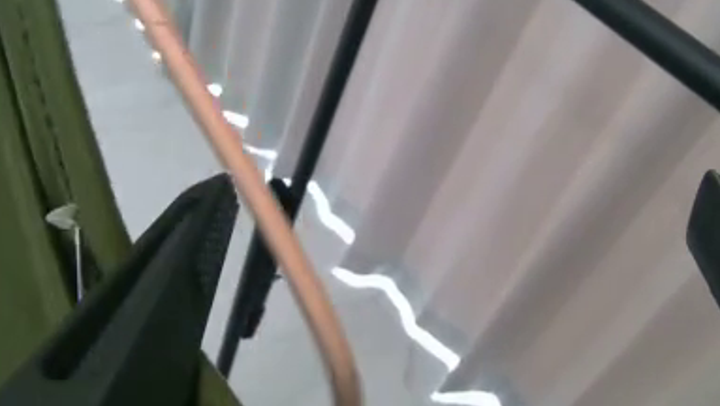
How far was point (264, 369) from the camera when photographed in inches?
53.03

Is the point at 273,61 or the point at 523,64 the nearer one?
the point at 523,64

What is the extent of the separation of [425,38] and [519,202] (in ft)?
1.36

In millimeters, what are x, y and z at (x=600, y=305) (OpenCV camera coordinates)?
(471, 199, 1142)

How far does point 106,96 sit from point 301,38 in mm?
655

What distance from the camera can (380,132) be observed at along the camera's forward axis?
1507 millimetres

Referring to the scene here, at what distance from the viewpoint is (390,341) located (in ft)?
4.93

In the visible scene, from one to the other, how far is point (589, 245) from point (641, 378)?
0.27 meters

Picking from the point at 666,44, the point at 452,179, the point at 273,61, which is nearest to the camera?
the point at 666,44

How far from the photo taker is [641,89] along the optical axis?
991 millimetres

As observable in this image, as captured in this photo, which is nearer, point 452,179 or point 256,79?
point 452,179

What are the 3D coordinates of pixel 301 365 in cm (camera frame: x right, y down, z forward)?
(-12.5, 36.3, 138.1)

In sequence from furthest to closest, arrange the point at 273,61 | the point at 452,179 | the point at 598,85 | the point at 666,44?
the point at 273,61 → the point at 452,179 → the point at 598,85 → the point at 666,44

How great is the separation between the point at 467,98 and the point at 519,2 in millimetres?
229

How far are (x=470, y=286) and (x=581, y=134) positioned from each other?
45.4 cm

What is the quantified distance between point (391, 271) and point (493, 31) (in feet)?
2.27

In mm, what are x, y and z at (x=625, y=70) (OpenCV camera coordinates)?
(462, -231, 1015)

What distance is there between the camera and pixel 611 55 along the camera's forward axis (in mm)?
1020

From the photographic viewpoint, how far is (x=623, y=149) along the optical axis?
103.0cm

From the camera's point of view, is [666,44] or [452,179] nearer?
[666,44]

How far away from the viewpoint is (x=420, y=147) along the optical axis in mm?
1374

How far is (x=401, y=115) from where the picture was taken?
143.0cm

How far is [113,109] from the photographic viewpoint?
1844mm
